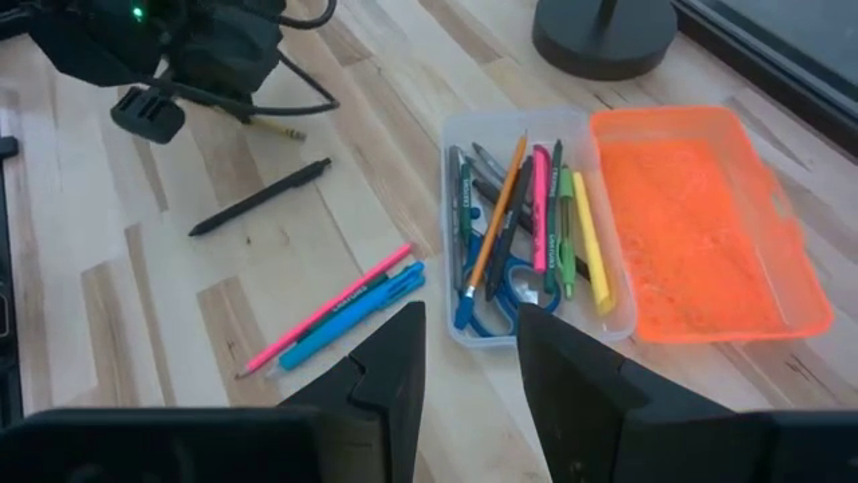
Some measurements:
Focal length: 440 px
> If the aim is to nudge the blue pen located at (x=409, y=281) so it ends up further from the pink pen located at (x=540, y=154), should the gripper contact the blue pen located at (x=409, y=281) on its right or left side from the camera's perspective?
Right
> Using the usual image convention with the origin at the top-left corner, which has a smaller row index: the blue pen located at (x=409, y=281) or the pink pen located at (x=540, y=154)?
The pink pen
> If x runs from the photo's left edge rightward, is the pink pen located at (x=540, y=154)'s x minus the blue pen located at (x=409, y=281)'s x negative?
No
